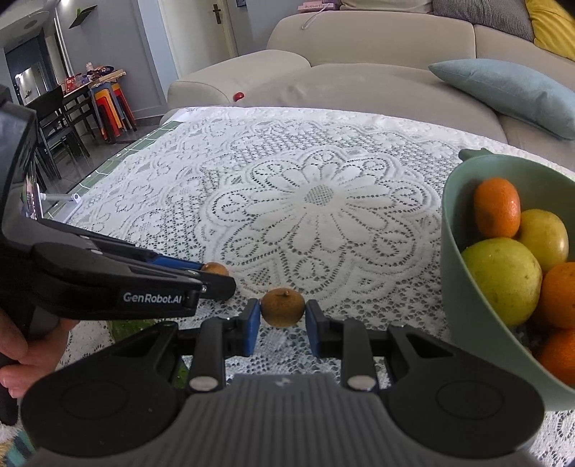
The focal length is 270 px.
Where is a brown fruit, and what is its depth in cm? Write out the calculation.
Location: (282, 305)
Opposite edges: (282, 288), (282, 327)
Size in the image = 327 − 288 = 39 px
Real size ≈ 2.1 cm
Depth = focal length × real size / size in the image = 270 × 2.1 / 39 = 14.5 cm
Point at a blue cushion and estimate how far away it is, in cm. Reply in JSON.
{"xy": [486, 81], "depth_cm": 41.8}
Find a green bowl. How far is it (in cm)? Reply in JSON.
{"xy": [476, 326], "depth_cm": 9.2}
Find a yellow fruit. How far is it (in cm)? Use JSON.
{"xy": [506, 271], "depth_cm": 11.4}
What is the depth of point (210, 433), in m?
0.040
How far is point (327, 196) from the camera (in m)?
0.276
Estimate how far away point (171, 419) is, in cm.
4.3
